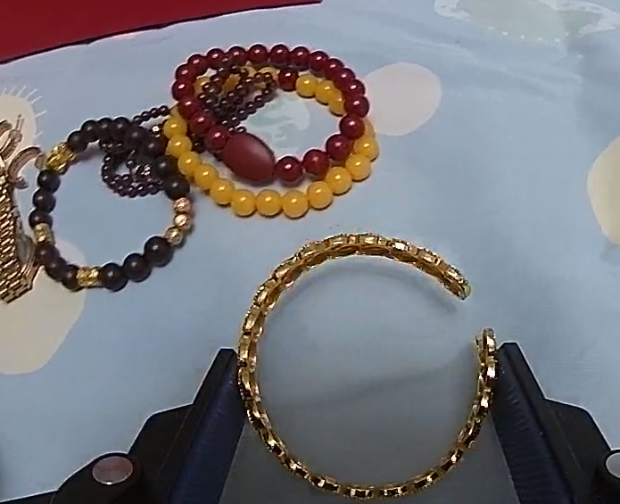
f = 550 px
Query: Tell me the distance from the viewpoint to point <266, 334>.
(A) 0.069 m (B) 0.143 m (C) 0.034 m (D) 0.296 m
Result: (B)
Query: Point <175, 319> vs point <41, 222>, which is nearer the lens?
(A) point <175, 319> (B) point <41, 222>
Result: (A)
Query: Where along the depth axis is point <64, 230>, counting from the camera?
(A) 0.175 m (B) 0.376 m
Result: (A)
